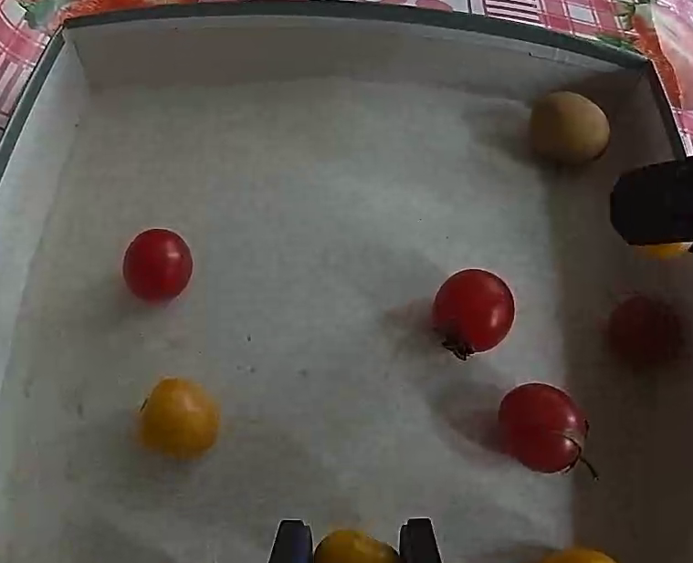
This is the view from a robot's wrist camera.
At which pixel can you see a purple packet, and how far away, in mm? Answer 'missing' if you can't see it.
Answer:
missing
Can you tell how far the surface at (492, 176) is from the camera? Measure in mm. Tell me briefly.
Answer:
The depth is 184 mm.
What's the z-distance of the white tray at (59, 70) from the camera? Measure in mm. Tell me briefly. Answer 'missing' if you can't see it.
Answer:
About 173 mm from the camera.
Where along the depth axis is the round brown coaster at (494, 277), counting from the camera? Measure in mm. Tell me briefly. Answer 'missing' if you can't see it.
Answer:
missing
